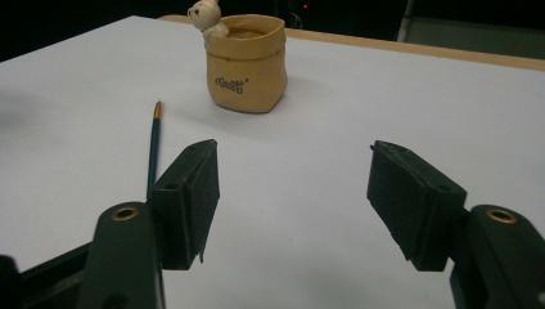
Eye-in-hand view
Between the spot at (462, 62) and the spot at (512, 86), the lens is nearest to the spot at (512, 86).
The distance from the spot at (512, 86) to the spot at (188, 262) is 38 cm.
A string stretched from the spot at (270, 260) to the spot at (341, 148) would measure 12 cm.
The spot at (270, 260) lies at roughly 17 cm from the camera.
The spot at (256, 280) and the spot at (386, 183) differ in depth, and the closer of them is the spot at (386, 183).
The spot at (188, 262) appears at a camera distance of 8 cm.
